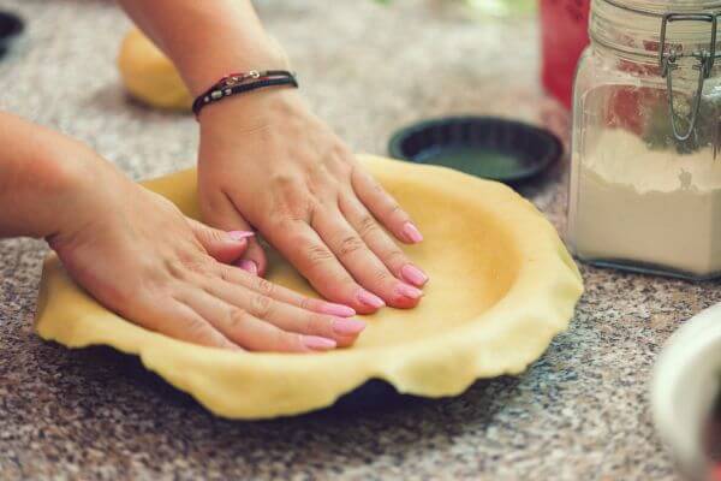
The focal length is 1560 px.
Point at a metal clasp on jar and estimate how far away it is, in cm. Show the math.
Position in the image: (701, 66)
Opposite edges: (681, 141), (690, 13)
Size in pixels = √((690 - 681)² + (141 - 13)²) = 128 px
True size ≈ 7.3 cm
Depth = focal length × true size / size in pixels = 1560 × 7.3 / 128 = 89.0 cm
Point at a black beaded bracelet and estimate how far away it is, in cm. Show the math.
Position in the image: (243, 85)
Opposite edges: (192, 102), (292, 72)
Size in pixels = √((292 - 192)² + (102 - 72)²) = 104 px
True size ≈ 6.4 cm
Depth = focal length × true size / size in pixels = 1560 × 6.4 / 104 = 96.0 cm
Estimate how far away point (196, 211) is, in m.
0.985
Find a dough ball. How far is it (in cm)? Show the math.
Position in the image: (152, 75)
Opposite edges: (123, 41), (182, 110)
Size in pixels = √((182 - 123)² + (110 - 41)²) = 91 px
True size ≈ 7.2 cm
Depth = focal length × true size / size in pixels = 1560 × 7.2 / 91 = 123.4 cm
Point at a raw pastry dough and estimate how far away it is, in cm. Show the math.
Position in the image: (405, 350)
Opposite edges: (45, 336), (578, 273)
Size in pixels = √((578 - 45)² + (336 - 273)²) = 537 px
True size ≈ 28.9 cm
Depth = focal length × true size / size in pixels = 1560 × 28.9 / 537 = 84.0 cm
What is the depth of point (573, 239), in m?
0.984
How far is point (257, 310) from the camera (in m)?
0.851
